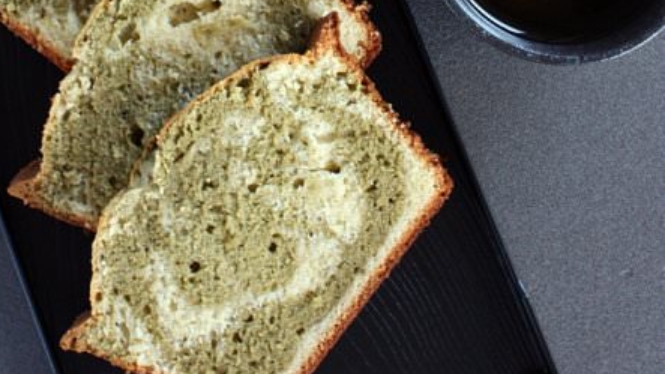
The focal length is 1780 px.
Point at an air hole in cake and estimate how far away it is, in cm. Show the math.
Position in the image: (192, 11)
Edges: (168, 18), (221, 3)
Apparent span = √((221 − 168)² + (18 − 3)²) = 55 px
Real span ≈ 1.4 cm
Depth = focal length × real span ÷ apparent span = 1780 × 1.4 ÷ 55 = 45.3 cm
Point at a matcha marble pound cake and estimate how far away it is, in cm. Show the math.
Position in the image: (257, 232)
Edges: (140, 373), (374, 87)
Apparent span = √((374 − 140)² + (373 − 87)²) = 370 px
Real span ≈ 9.3 cm
Depth = focal length × real span ÷ apparent span = 1780 × 9.3 ÷ 370 = 44.7 cm
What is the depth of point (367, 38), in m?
0.460
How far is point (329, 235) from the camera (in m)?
0.452
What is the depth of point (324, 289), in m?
0.457
